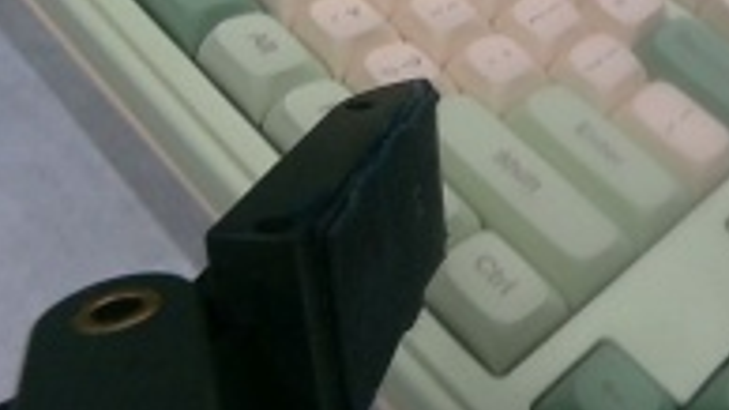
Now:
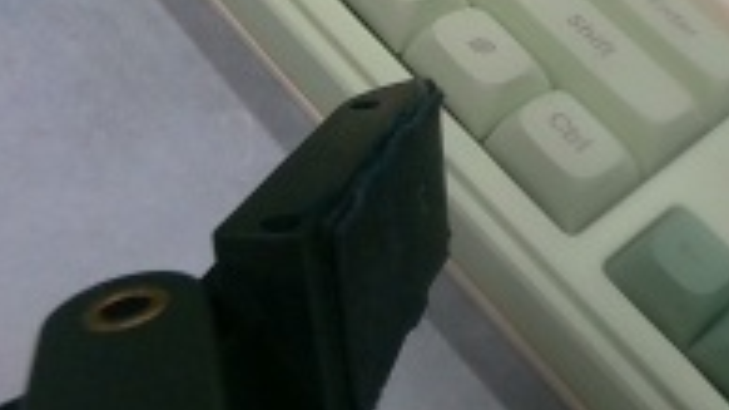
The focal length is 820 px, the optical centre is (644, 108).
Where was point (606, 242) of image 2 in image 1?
[534, 382]
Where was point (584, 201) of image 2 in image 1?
[509, 343]
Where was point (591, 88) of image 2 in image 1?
[518, 225]
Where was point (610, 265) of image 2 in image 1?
[537, 406]
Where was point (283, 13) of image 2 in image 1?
[217, 165]
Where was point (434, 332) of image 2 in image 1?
out of view
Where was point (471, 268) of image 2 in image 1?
out of view
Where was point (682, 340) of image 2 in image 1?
out of view
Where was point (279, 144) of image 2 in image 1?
hidden
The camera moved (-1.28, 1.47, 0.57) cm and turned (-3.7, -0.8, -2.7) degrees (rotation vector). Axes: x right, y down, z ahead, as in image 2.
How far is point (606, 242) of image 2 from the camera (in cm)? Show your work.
Match in image 1: (534, 382)
Lens distortion: small
Without the rotation = (534, 382) rotated by (3.7, 0.8, 2.7) degrees = (536, 319)
Disparity in y = 319 - 242 = 77 px
Pixels from centre = 319 - 108 = 211 px
Depth = (focal length * move down - pixels from centre * move ahead) / disparity = (820 * 1.47 - 211 * 0.57) / 77 = (1205.4 - 120.27) / 77 = 1085.13 / 77 = 14.1 cm
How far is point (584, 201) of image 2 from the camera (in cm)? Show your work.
Match in image 1: (509, 343)
Lens distortion: small
Without the rotation = (509, 343) rotated by (3.7, 0.8, 2.7) degrees = (513, 280)
Disparity in y = 280 - 201 = 79 px
Pixels from centre = 280 - 108 = 172 px
Depth = (focal length * move down - pixels from centre * move ahead) / disparity = (820 * 1.47 - 172 * 0.57) / 79 = (1205.4 - 98.04) / 79 = 1107.36 / 79 = 14.0 cm
